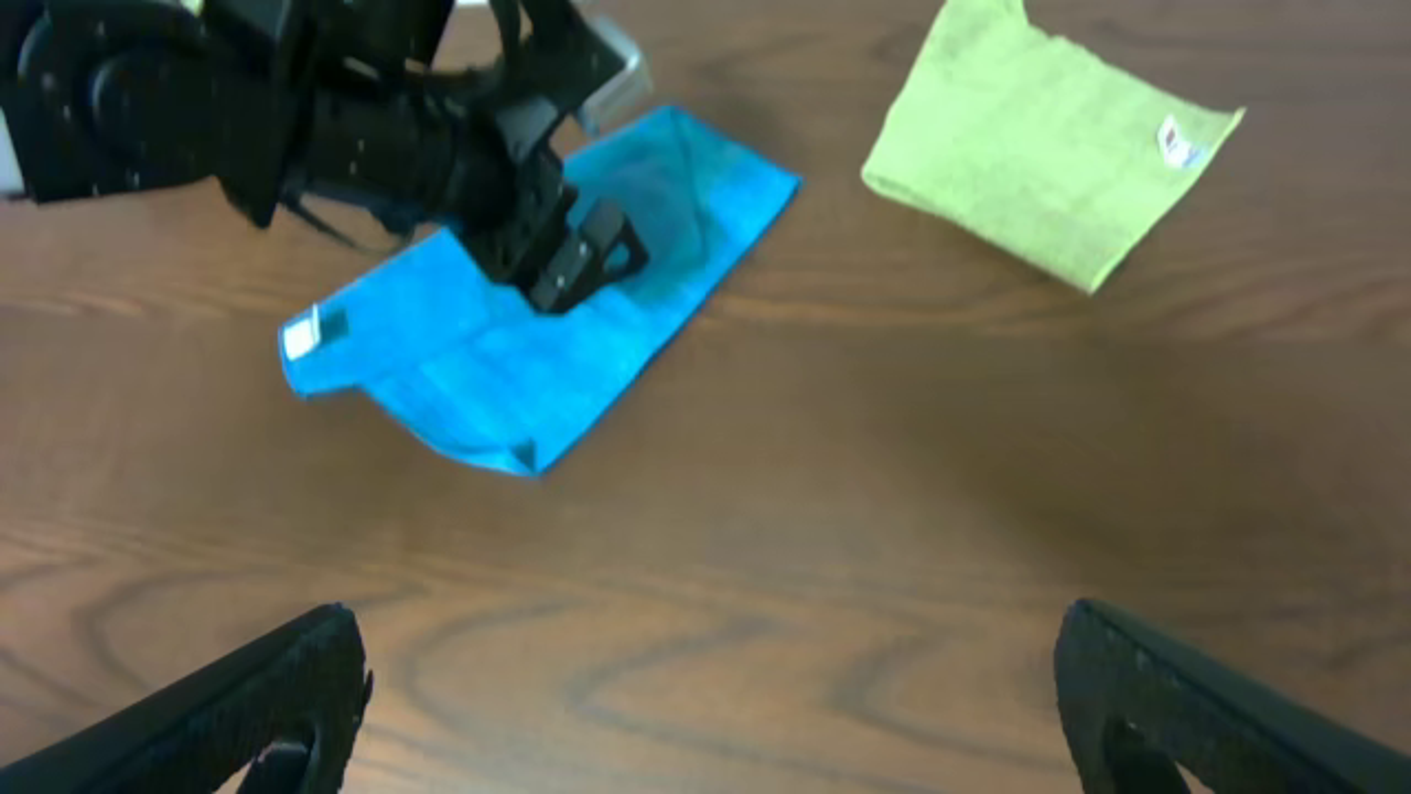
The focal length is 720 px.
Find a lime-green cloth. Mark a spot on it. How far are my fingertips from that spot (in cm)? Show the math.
Where the fingertips would meet: at (697, 656), depth ≈ 9.5 cm
Lime-green cloth: at (1017, 151), depth ≈ 47.2 cm
Forward = object depth - fingertip depth = 47.2 - 9.5 = 37.7 cm
Right of the fingertips ≈ 21.1 cm
Down from the fingertips ≈ -19.5 cm
Straight-line distance = √(forward² + right² + down²) = √(37.7² + 21.1² + (-19.5)²) = 47.4 cm
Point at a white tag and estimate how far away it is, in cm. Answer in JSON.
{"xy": [300, 331], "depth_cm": 47.3}
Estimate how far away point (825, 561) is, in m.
0.382
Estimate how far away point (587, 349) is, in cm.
45.9
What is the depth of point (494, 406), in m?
0.449
